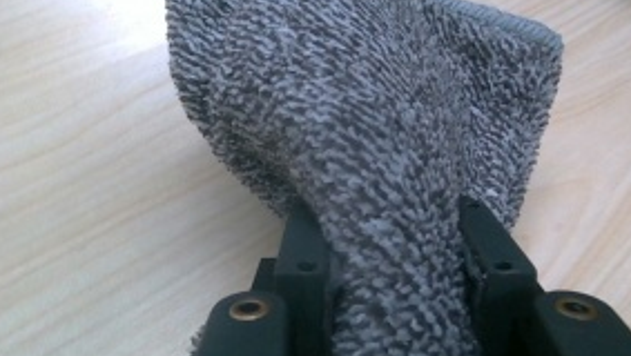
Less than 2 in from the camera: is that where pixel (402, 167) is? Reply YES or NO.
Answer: NO
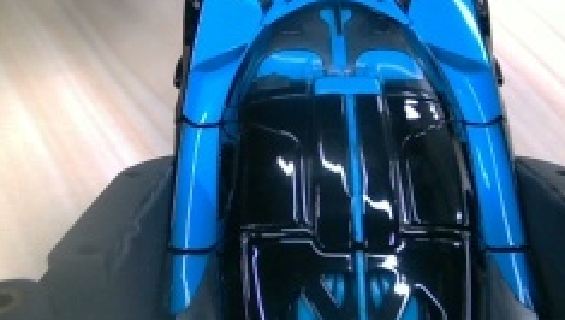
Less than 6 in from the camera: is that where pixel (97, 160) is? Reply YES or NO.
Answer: NO
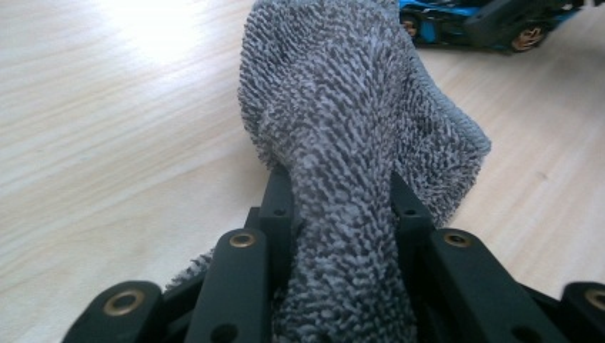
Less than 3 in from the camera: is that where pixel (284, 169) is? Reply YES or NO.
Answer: NO
